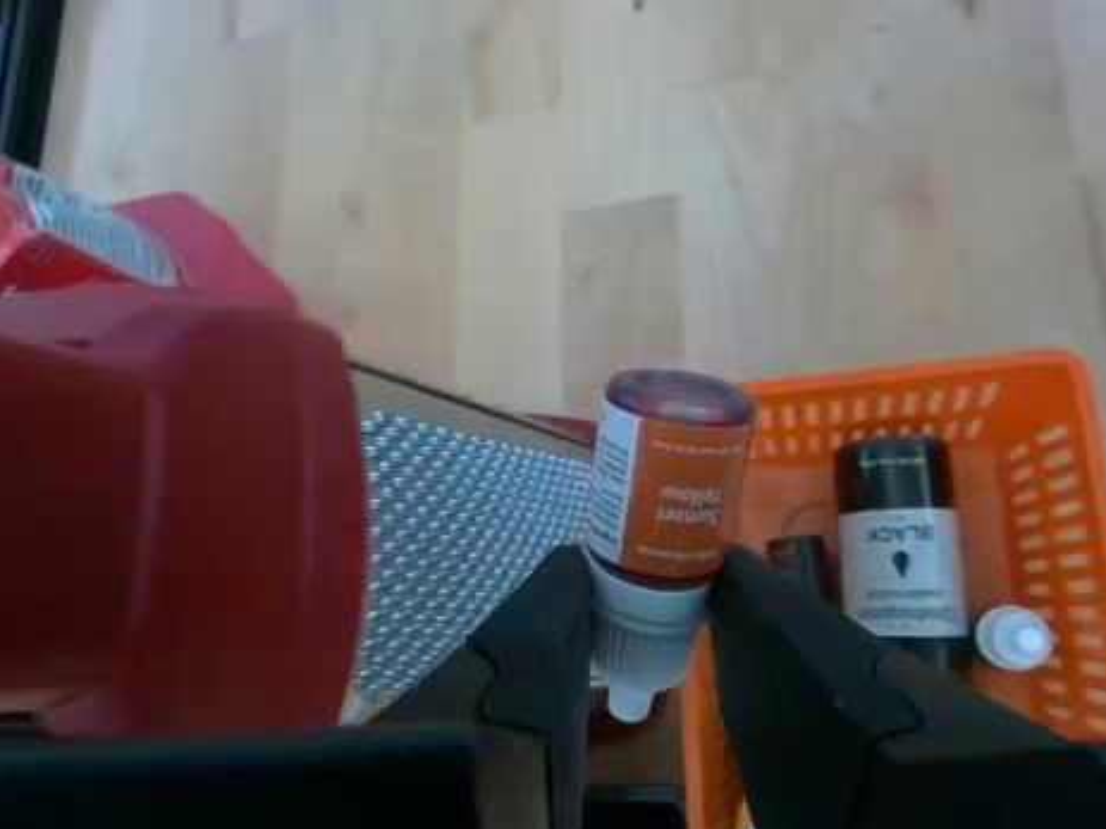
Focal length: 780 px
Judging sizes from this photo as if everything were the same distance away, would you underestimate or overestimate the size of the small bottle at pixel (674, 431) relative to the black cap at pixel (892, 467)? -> overestimate
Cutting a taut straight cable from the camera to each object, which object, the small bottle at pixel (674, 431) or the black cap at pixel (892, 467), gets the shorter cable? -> the small bottle
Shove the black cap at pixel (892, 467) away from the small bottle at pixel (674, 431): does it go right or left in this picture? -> right
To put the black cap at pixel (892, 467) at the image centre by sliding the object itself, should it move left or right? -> left
